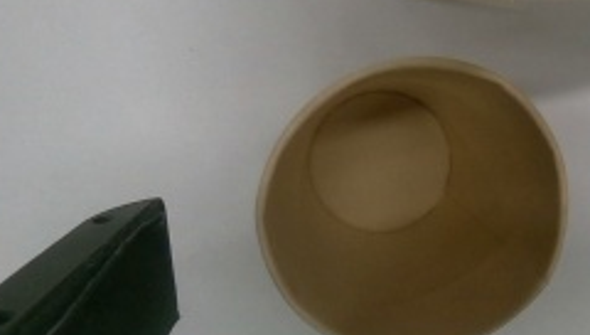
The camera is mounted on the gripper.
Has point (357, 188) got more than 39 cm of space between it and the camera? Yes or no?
No

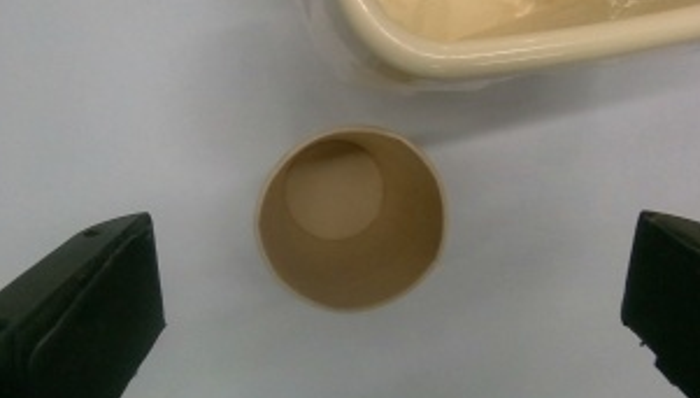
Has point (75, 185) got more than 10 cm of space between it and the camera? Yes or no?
Yes

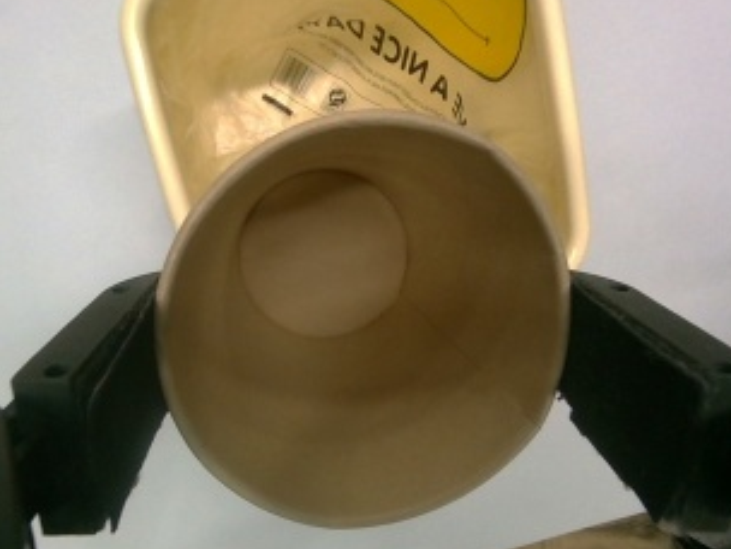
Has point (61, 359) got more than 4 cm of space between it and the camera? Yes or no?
Yes

